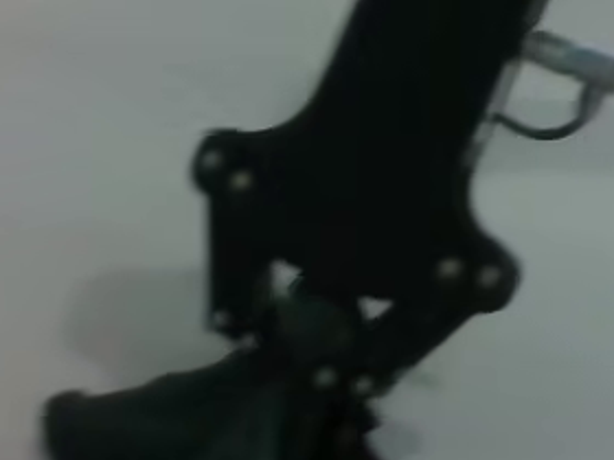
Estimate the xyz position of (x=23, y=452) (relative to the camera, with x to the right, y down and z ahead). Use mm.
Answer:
(-79, 62, 376)

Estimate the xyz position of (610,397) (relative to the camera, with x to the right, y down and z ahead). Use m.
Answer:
(0.097, 0.054, 0.422)

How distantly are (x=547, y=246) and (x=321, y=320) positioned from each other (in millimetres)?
179

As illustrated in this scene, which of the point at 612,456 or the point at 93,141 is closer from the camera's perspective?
the point at 612,456

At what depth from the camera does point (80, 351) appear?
41.5cm

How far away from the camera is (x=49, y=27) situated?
0.60 meters

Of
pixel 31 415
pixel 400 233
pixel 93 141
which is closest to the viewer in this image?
pixel 400 233

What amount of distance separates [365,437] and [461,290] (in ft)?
0.21

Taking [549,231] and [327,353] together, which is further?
[549,231]

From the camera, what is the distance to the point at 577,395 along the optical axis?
42.2cm

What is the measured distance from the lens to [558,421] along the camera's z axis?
0.41 meters

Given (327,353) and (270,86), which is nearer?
(327,353)

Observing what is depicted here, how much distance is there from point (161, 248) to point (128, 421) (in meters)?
0.12

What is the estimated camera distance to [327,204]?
1.065 feet

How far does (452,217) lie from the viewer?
318 mm

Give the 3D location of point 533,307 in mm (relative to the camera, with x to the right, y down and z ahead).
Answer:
(79, 27, 460)

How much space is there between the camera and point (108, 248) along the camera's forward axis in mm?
463

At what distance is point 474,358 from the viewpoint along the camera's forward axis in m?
0.43

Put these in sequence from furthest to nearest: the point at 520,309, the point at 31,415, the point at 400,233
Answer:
the point at 520,309, the point at 31,415, the point at 400,233

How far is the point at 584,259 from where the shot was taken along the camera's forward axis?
1.605ft

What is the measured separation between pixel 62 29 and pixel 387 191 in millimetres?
321

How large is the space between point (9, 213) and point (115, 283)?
0.06m

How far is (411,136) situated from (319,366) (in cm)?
6.5
